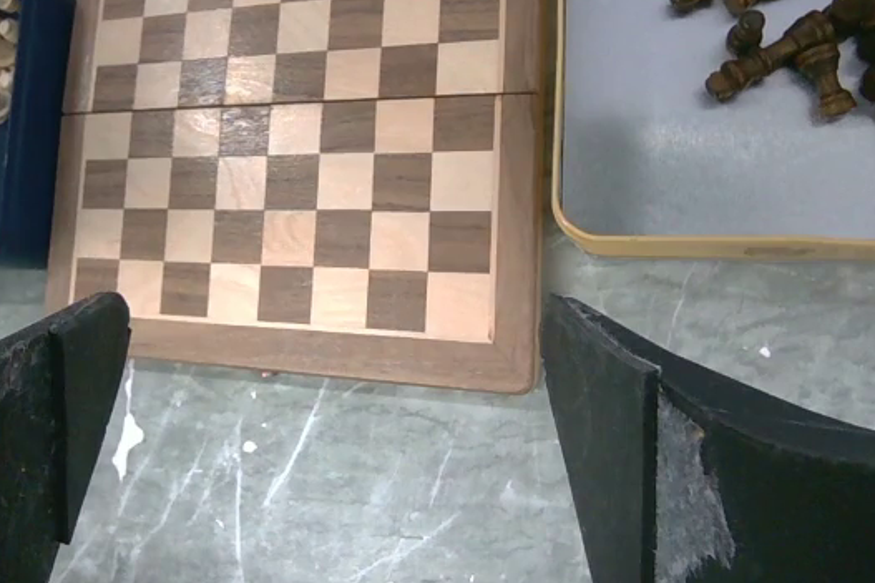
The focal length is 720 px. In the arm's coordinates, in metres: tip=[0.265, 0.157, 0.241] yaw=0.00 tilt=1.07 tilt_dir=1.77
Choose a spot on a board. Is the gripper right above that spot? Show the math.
Board: pixel (301, 151)
Going straight down, the gripper lands at: (498, 330)
Error right in the image ≈ -0.102 m
Error up in the image ≈ 0.095 m
Image right, in the arm's axes = (cos(yaw), sin(yaw)) = (cos(0.00), sin(0.00)) = (1.000, 0.000)
Image up, in the arm's axes = (-sin(yaw), cos(yaw)) = (0.000, 1.000)
Move = error right × image right + error up × image up = -0.102 × (1.000, 0.000) + 0.095 × (0.000, 1.000) = (-0.102, 0.095) m
New position = tip + move = (0.265, 0.157) + (-0.102, 0.095) = (0.163, 0.252) m
Length of the move = √((-0.102)² + 0.095²) = 0.139 m
Lined up (within 0.02 m)? 0.139 ≥ 0.02, so no
